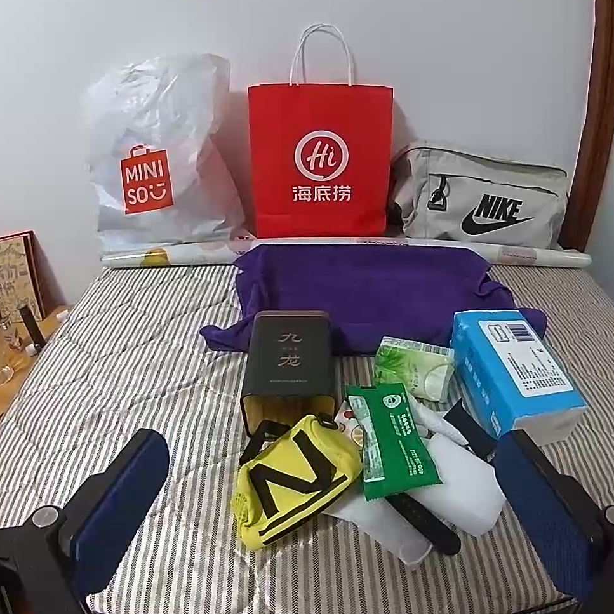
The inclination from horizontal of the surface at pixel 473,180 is 57°.
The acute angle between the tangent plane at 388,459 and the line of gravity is 84°.
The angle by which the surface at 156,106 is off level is 74°.
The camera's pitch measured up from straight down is 55°.
